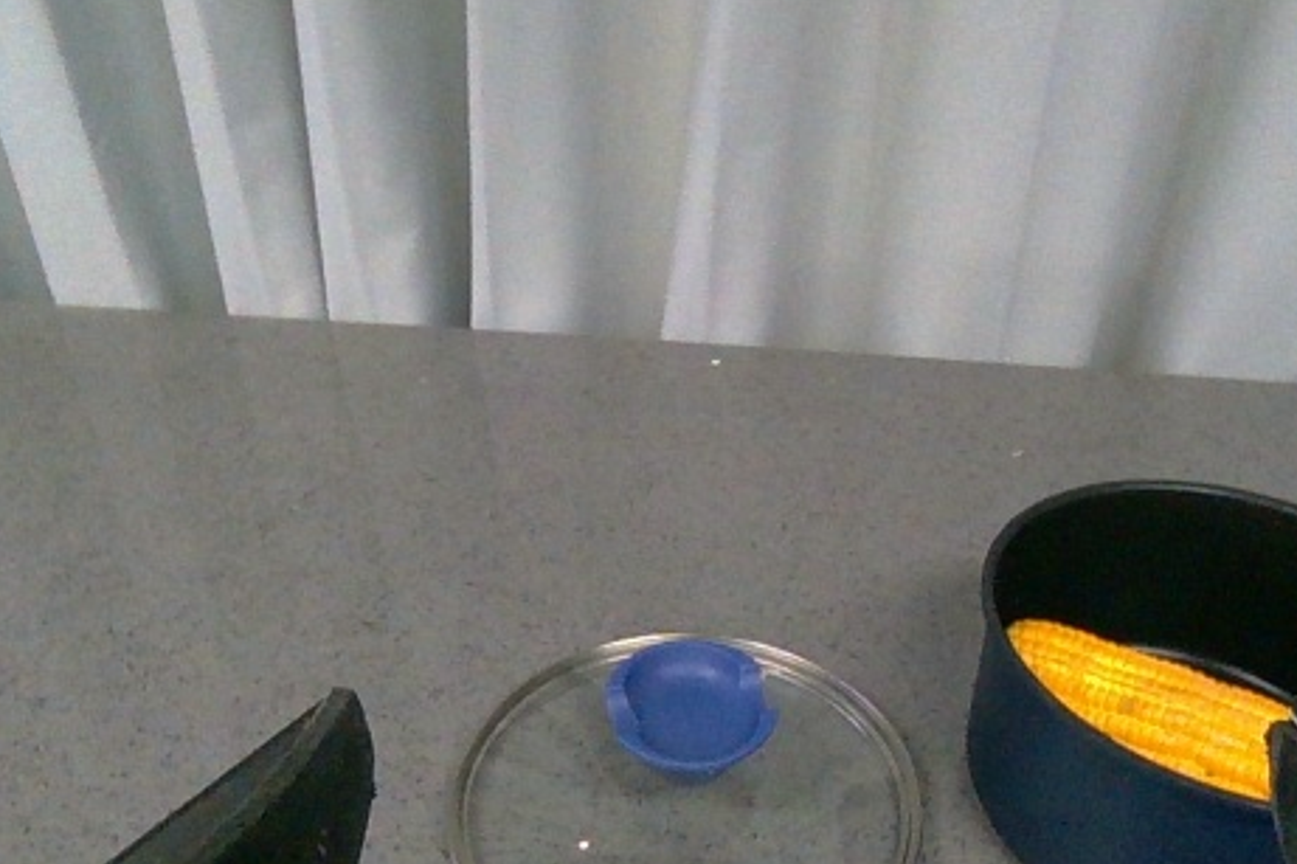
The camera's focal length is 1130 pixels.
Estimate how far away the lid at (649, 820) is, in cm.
40.2
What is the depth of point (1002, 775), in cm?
38.6
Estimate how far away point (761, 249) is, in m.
0.712
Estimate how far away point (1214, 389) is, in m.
0.710
